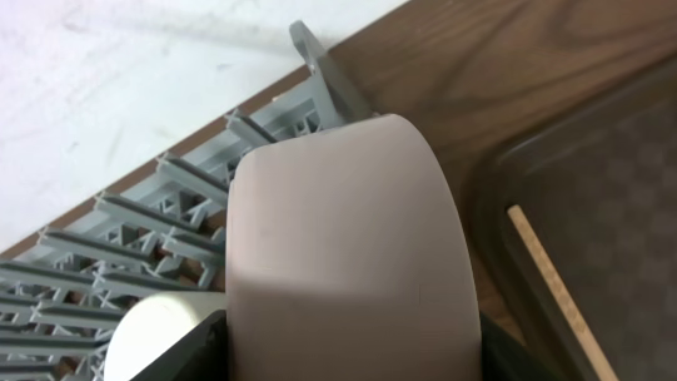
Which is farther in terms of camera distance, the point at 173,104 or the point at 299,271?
the point at 173,104

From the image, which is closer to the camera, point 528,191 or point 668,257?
point 668,257

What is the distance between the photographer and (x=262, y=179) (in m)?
0.093

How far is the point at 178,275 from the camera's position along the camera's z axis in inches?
12.53

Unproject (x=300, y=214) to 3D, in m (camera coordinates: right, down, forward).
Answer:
(-0.008, 0.005, 0.087)

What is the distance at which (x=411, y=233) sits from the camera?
0.276 feet

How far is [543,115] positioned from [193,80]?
0.267 metres

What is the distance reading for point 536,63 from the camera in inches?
10.57

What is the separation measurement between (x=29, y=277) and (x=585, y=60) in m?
0.414

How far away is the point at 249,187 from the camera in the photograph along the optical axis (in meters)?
0.093

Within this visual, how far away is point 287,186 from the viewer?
9.1cm

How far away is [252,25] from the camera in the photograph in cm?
31.3

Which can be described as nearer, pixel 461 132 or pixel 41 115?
pixel 461 132

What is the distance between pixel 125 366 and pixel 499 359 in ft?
0.547

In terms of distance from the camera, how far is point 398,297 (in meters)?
0.079

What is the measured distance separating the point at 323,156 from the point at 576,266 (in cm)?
18.0

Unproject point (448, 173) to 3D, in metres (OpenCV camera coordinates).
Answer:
(0.072, -0.011, 0.265)

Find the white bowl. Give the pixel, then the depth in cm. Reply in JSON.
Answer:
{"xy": [341, 253], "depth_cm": 8.2}
